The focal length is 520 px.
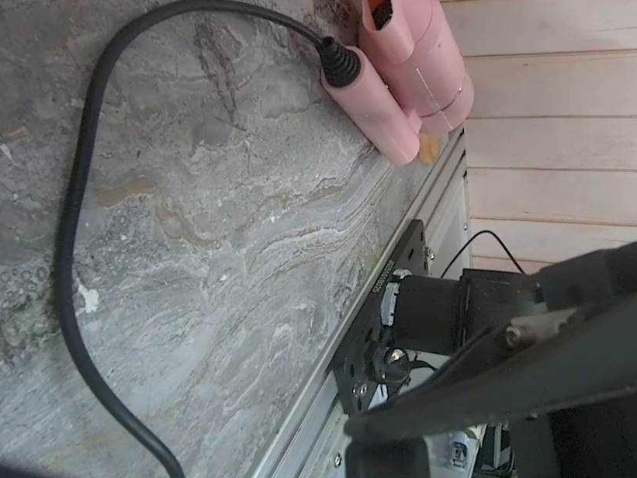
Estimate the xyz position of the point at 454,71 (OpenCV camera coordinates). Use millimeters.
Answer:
(105, -120, 383)

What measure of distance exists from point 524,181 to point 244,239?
525 mm

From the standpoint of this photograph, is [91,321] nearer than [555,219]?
Yes

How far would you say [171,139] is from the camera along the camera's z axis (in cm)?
23.1

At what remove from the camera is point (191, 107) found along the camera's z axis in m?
0.24

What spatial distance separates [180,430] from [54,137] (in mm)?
132

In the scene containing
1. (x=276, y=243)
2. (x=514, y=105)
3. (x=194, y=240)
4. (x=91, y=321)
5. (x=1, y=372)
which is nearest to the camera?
(x=1, y=372)

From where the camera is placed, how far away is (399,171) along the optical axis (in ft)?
1.54

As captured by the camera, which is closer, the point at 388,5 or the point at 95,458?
the point at 95,458

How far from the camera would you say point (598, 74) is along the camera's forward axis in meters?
0.57

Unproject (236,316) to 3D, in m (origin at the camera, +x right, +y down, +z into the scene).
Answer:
(-0.040, 0.037, 0.280)

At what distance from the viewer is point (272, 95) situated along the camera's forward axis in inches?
11.44

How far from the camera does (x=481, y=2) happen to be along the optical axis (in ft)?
1.95

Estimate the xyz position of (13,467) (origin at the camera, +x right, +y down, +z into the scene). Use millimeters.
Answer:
(-34, 25, 68)

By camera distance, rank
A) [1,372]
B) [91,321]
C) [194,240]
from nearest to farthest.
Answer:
[1,372]
[91,321]
[194,240]

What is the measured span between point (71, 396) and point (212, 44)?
148 mm

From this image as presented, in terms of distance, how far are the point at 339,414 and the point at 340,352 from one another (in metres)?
0.05

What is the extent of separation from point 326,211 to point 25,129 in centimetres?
20.3

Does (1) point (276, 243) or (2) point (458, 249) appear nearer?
(1) point (276, 243)

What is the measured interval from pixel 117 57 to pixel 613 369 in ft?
0.63

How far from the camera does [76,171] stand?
0.19m

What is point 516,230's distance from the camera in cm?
73.1

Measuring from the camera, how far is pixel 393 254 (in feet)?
1.54
